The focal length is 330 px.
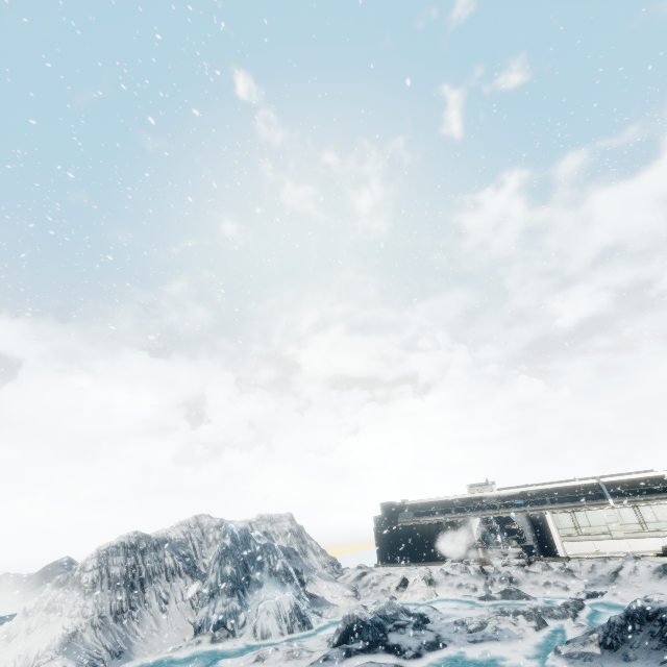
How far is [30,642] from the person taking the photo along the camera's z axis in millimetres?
14781

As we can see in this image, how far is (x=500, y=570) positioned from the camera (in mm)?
22625

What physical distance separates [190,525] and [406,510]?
18880 mm

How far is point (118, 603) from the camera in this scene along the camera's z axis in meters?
17.2

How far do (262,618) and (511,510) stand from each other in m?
19.5

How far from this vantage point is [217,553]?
22250 mm

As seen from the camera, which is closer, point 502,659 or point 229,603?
point 502,659

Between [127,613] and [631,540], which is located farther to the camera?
[631,540]

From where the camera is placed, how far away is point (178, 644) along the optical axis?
16500mm

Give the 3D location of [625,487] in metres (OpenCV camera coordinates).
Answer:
(20.94, 11.01, 23.89)

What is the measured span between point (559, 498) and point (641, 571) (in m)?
12.2

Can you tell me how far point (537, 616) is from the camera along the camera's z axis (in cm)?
1423

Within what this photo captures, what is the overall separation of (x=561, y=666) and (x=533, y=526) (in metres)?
15.7

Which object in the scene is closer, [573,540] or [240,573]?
[240,573]

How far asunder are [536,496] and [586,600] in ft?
33.3

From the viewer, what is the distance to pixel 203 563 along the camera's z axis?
23000 mm

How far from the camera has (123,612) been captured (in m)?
17.1

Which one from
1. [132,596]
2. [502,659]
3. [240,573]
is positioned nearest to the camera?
[502,659]

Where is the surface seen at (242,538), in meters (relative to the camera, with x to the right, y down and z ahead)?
(-6.57, 14.75, 24.02)

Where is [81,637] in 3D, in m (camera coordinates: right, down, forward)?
(-11.27, 13.60, 14.93)

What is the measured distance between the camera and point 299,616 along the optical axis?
17.0 m

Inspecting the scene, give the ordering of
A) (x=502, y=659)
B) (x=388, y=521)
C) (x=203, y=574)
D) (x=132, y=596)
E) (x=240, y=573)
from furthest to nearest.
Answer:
(x=388, y=521), (x=203, y=574), (x=240, y=573), (x=132, y=596), (x=502, y=659)

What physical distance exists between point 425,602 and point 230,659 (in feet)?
38.0
